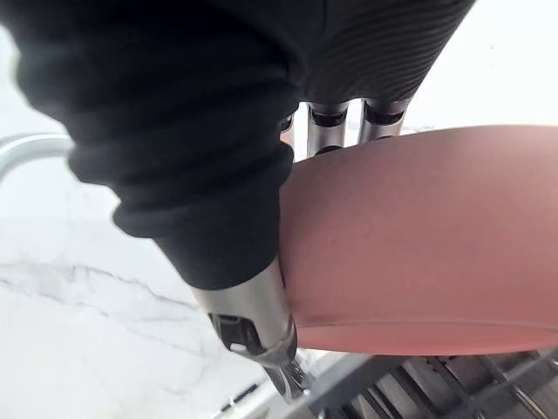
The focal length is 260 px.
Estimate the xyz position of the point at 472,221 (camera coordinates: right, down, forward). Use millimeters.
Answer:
(51, 0, 66)

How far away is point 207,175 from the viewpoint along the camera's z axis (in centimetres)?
4.7

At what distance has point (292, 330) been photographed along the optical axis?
85mm

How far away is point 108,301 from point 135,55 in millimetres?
476

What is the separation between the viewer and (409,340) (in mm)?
159

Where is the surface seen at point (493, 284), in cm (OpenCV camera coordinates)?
(5.6, 1.6, 6.6)

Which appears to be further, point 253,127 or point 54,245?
point 54,245

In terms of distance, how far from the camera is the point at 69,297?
0.396 m

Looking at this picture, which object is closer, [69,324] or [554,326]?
[554,326]

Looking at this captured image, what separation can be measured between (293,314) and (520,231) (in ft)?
0.208

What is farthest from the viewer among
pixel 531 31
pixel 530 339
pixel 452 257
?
pixel 531 31

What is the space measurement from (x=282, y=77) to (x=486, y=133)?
0.196ft

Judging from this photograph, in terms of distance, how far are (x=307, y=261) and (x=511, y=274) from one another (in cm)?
5.1

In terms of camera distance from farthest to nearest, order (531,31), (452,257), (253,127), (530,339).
(531,31), (530,339), (452,257), (253,127)

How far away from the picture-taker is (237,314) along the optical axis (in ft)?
0.226

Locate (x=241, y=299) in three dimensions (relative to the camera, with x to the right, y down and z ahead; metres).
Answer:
(-0.008, 0.020, 0.066)

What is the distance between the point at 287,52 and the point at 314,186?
3.9cm

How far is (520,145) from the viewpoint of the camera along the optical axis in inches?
2.58

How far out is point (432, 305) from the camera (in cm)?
6.9

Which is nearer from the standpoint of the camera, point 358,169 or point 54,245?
point 358,169

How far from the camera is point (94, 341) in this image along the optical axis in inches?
17.03

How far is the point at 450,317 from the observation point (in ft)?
0.228

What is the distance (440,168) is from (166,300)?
442mm
